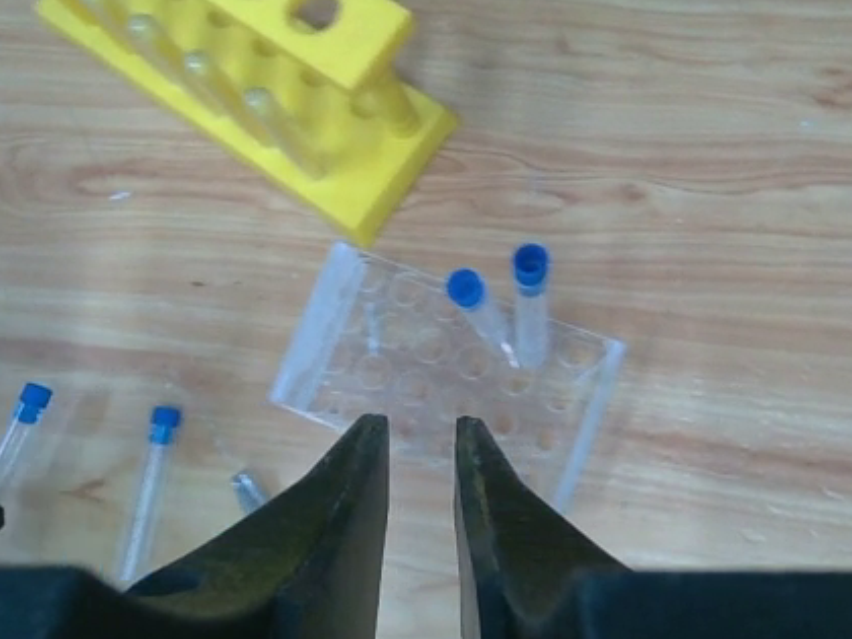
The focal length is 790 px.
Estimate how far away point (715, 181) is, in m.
0.359
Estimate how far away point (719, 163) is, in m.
0.360
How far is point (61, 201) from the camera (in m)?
0.413
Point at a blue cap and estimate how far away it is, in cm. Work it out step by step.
Location: (530, 260)
Opposite edges: (530, 244), (530, 295)
Size in the image = 295 - 244 = 51 px
Real size ≈ 1.8 cm
Depth = focal length * real size / size in the image = 790 * 1.8 / 51 = 27.9 cm
